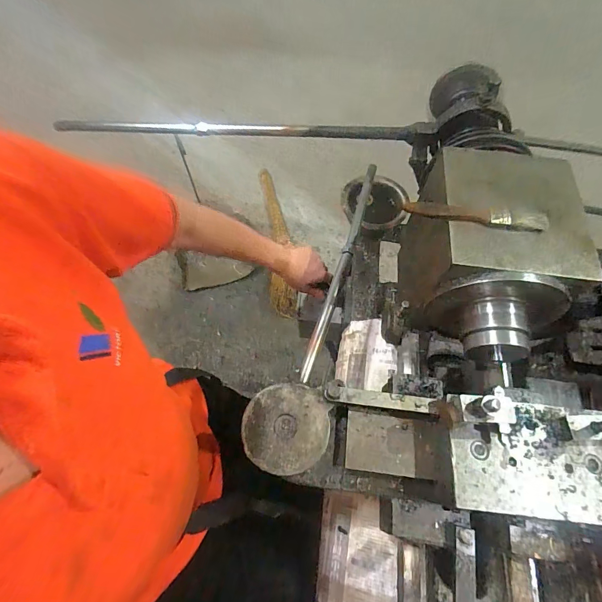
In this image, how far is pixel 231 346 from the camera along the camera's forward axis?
140.7 cm

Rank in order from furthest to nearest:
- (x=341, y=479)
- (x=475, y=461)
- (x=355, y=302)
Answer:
(x=355, y=302) → (x=341, y=479) → (x=475, y=461)

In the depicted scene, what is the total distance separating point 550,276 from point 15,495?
1.510 ft

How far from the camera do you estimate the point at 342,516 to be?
0.52m

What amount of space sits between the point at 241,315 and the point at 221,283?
0.18 metres

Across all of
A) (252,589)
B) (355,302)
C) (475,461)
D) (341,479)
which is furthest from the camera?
(355,302)

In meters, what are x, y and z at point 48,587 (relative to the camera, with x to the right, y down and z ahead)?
(-0.144, 0.163, 0.203)

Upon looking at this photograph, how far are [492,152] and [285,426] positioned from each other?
0.42 m

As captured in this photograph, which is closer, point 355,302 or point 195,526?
point 195,526

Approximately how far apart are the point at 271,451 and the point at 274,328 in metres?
1.05

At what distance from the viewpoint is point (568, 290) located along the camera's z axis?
0.38 m

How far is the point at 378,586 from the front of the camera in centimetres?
45.9

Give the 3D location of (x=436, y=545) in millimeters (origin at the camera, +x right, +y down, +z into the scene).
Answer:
(148, 268, 391)

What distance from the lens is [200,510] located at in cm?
48.5

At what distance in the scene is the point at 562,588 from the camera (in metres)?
0.48

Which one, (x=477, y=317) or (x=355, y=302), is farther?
(x=355, y=302)

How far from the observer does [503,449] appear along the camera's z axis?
1.253ft

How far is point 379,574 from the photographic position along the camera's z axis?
465mm

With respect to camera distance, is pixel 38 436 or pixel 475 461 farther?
pixel 475 461

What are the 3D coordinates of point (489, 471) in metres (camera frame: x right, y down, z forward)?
(0.198, 0.179, 0.374)

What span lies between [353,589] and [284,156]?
178.9 cm

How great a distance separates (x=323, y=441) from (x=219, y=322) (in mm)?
1092

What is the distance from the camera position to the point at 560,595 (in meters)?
0.48
